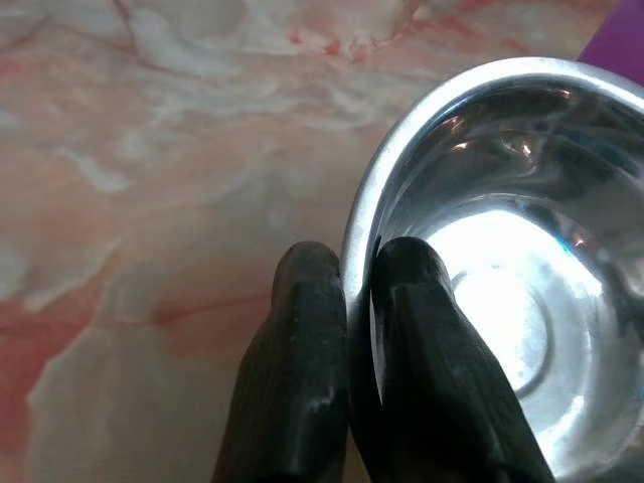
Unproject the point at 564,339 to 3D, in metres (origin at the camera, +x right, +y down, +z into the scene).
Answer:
(0.083, 0.035, 0.142)

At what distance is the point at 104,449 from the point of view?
0.350ft

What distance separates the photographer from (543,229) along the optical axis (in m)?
0.15

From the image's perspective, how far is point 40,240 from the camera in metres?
0.13

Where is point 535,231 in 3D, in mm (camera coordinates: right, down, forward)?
(76, -3, 148)

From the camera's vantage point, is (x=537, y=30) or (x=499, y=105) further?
(x=537, y=30)

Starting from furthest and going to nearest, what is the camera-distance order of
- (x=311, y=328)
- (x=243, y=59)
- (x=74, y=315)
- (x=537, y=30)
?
(x=537, y=30), (x=243, y=59), (x=74, y=315), (x=311, y=328)

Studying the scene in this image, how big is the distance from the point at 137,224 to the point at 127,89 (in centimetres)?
7.7

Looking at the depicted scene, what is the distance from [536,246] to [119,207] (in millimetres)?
153

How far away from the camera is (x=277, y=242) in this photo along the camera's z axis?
0.518 feet

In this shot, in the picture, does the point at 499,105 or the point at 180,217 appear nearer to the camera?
the point at 499,105

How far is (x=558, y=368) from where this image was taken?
0.453ft

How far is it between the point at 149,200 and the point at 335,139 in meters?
0.09

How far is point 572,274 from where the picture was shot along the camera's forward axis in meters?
0.15

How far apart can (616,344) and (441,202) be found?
3.05 inches

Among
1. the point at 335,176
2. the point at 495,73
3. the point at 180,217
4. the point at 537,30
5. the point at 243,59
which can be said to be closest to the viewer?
the point at 495,73

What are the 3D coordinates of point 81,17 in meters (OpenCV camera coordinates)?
(-0.125, -0.112, 0.204)

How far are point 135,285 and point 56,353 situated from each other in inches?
1.14

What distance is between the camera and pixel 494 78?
4.02 inches

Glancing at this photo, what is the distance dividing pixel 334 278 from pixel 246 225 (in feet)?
0.29

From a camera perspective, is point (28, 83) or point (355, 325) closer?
point (355, 325)

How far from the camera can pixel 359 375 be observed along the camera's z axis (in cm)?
7.4

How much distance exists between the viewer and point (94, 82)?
0.594 ft
